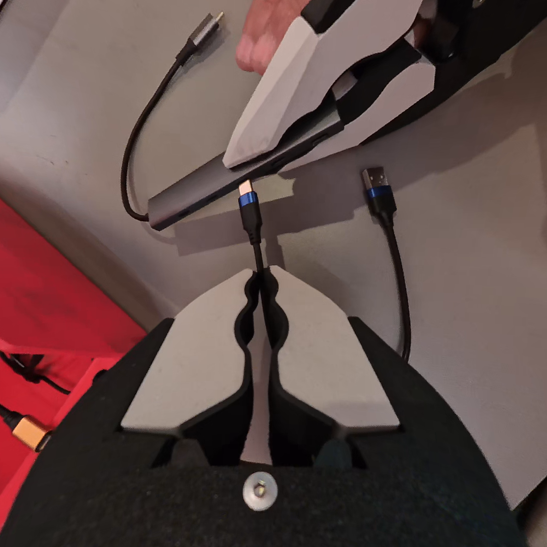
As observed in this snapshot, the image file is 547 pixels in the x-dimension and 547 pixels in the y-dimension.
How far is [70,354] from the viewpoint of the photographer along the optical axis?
0.396 ft

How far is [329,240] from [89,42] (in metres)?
0.26

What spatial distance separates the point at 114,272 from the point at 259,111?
0.16m

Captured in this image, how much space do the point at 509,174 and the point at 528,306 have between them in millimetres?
72

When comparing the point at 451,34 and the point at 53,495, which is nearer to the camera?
the point at 53,495

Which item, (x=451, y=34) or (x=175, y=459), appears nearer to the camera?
(x=175, y=459)

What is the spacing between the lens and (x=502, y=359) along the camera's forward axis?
0.15 m

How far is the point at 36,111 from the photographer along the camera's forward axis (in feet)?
0.81

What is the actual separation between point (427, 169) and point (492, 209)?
4.1 centimetres

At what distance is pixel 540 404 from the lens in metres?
0.15

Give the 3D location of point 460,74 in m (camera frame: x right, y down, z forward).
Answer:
(0.089, -0.093, 0.146)

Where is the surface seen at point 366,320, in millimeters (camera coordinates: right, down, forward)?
(55, 29, 170)

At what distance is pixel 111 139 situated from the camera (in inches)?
8.88

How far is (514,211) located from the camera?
6.37 inches

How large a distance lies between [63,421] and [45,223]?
0.23 metres

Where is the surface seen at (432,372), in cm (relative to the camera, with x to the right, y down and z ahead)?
(8.9, 5.7, 15.9)

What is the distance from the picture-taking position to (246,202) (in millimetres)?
146

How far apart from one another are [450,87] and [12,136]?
0.33 m

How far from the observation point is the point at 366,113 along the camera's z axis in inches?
5.63

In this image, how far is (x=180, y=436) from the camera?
59mm
